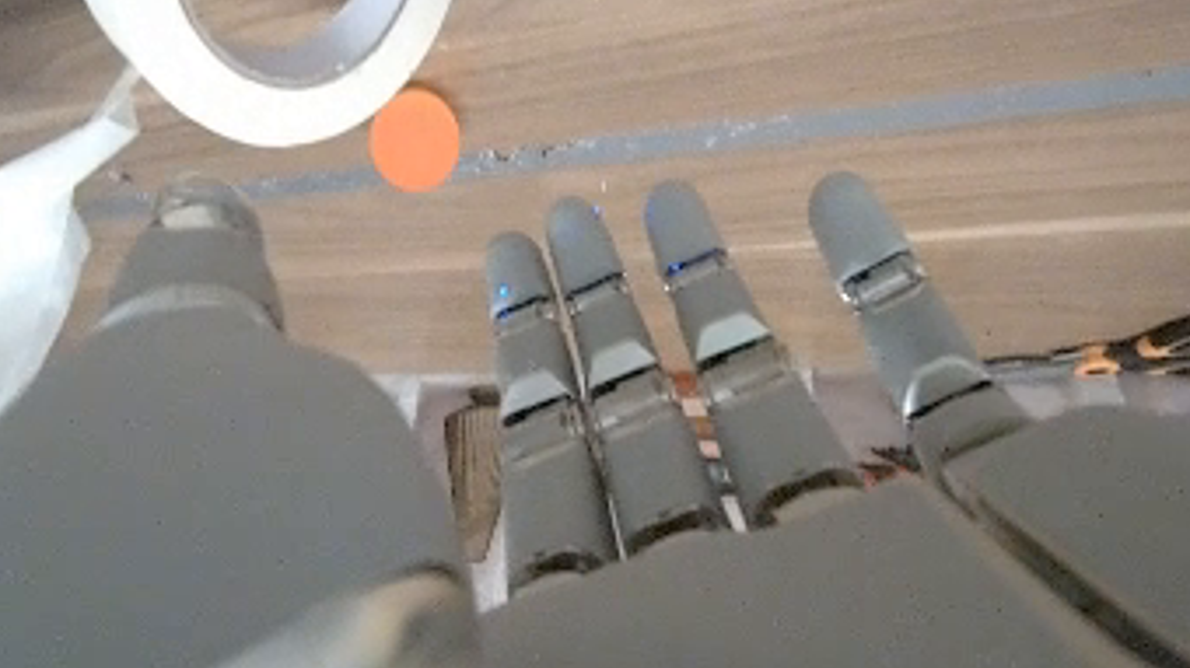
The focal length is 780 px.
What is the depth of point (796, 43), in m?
0.310
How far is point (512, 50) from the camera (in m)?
0.334
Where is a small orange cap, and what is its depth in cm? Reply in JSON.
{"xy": [414, 134], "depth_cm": 35.2}
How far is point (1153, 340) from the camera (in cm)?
45.5
